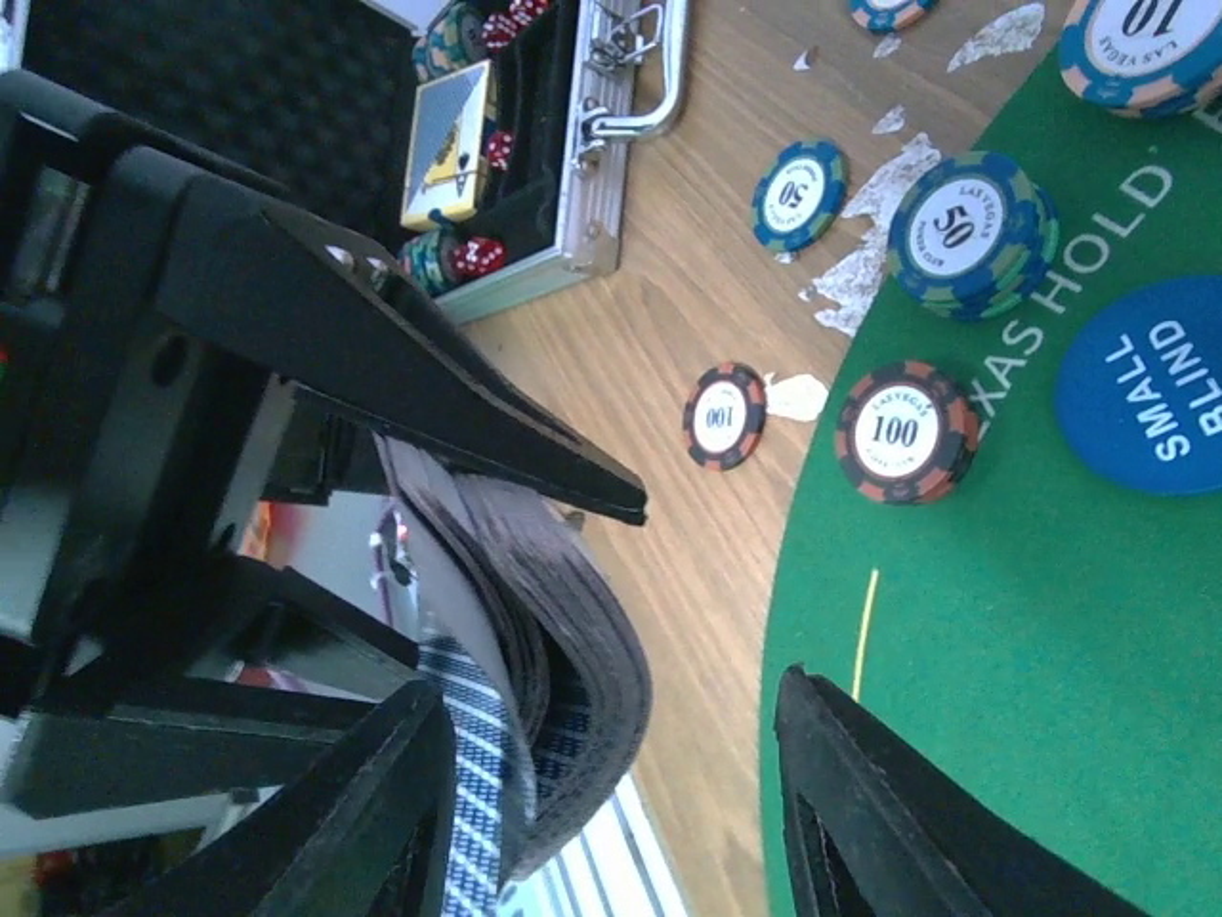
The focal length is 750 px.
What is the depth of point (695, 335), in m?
0.298
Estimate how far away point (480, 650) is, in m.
0.095
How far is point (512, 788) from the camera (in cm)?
10.1
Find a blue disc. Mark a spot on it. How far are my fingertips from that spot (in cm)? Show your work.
Where the fingertips would meet: at (617, 718), depth ≈ 9.6 cm
Blue disc: at (1138, 383), depth ≈ 16.7 cm
Ahead = object depth - fingertip depth = 16.7 - 9.6 = 7.1 cm
Right of the fingertips ≈ 11.8 cm
Down from the fingertips ≈ -5.1 cm
Total distance = sqrt(ahead^2 + right^2 + down^2) = sqrt(7.1^2 + 11.8^2 + (-5.1)^2) = 14.7 cm
